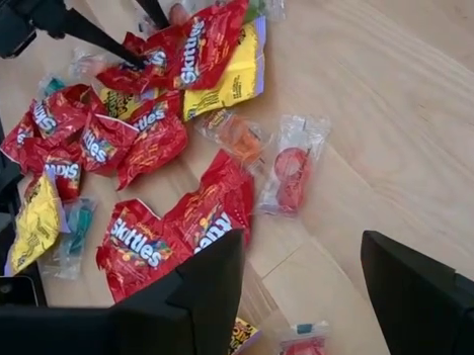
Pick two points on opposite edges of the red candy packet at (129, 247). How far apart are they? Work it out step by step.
Actual size ≈ 6.0 cm
Edges: (102, 268), (161, 224)
Size in pixels = sqrt((161 - 102)^2 + (268 - 224)^2) = 74 px
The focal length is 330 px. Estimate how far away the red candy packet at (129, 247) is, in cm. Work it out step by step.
Distance from the camera = focal length * actual size / size in pixels = 330 * 6.0 / 74 = 26.8 cm
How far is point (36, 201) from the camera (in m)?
0.297
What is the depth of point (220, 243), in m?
0.092
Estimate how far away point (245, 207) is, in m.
0.228
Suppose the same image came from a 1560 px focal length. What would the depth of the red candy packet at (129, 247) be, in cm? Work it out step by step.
Distance from the camera = focal length * actual size / size in pixels = 1560 * 6.0 / 74 = 126.5 cm
